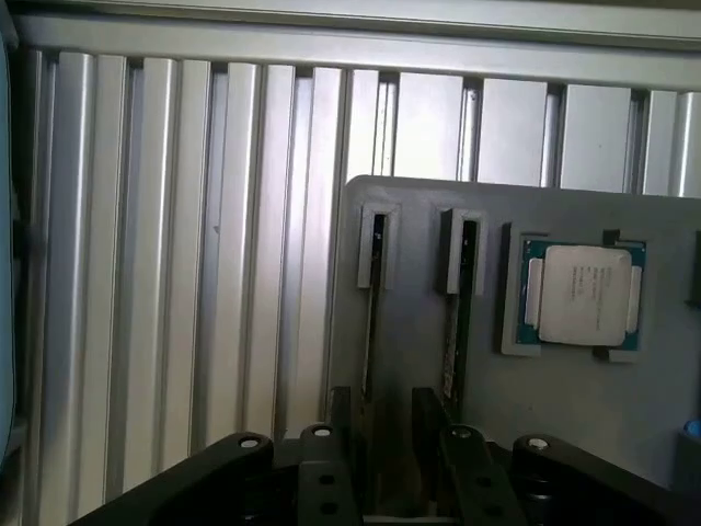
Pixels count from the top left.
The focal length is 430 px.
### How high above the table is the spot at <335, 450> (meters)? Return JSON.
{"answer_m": 0.107}

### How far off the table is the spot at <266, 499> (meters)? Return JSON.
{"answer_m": 0.111}

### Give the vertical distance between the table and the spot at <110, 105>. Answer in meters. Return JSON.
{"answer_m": 0.000}

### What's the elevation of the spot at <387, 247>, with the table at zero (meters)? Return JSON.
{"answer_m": 0.030}

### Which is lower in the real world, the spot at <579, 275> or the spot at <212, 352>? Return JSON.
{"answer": "spot at <212, 352>"}

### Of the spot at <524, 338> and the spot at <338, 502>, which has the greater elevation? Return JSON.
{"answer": "spot at <338, 502>"}

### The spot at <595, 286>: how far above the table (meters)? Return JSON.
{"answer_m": 0.022}

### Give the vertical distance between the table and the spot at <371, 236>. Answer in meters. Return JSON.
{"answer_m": 0.030}

